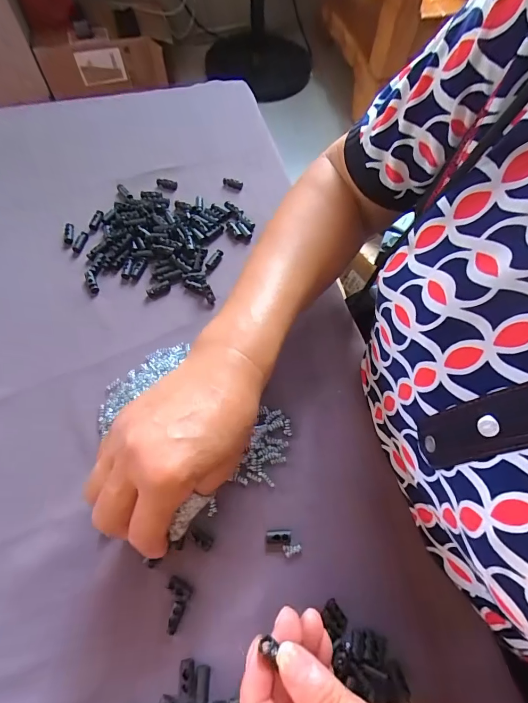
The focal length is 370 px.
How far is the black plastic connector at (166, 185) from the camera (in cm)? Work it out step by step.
Edge pixels: (156, 181), (177, 187)
Actual size ~ 2.7 cm
Apparent size = sqrt((177 - 156)**2 + (187 - 181)**2) = 22 px
Distance from the camera = focal length * actual size / apparent size = 370 * 2.7 / 22 = 45.4 cm
